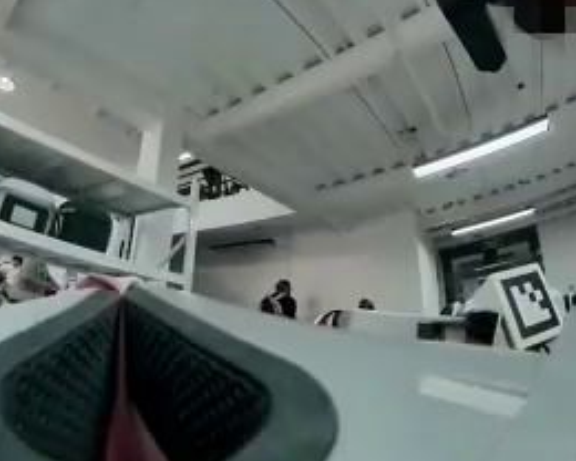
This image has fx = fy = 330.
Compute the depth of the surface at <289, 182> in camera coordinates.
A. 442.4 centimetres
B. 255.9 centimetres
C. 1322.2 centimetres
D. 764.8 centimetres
A.
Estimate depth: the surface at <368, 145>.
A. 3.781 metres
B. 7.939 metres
A.
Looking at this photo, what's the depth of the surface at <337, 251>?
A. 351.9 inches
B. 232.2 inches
B.
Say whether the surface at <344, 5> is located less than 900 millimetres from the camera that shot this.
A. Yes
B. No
B.
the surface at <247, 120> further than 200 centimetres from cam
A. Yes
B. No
A.
